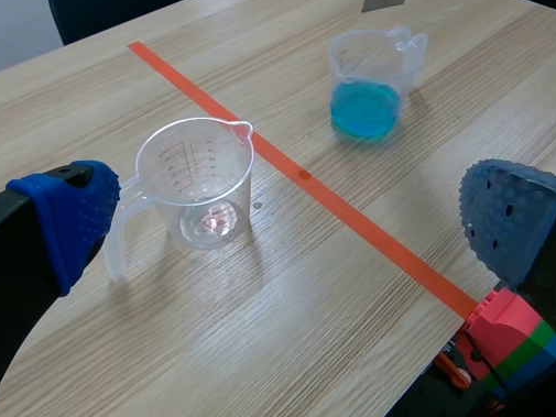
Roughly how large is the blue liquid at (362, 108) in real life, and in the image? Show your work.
Real size ≈ 7.2 cm
Edge pixels: (330, 104), (399, 114)
Size in pixels = √((399 − 330)² + (114 − 104)²) = 70 px
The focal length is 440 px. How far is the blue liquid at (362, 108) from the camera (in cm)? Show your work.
Depth = focal length × real size / size in pixels = 440 × 7.2 / 70 = 45.3 cm
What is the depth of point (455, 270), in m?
0.357
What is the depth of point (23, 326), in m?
0.081
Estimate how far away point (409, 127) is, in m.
0.481
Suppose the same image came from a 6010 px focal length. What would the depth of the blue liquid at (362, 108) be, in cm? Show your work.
Depth = focal length × real size / size in pixels = 6010 × 7.2 / 70 = 618.2 cm
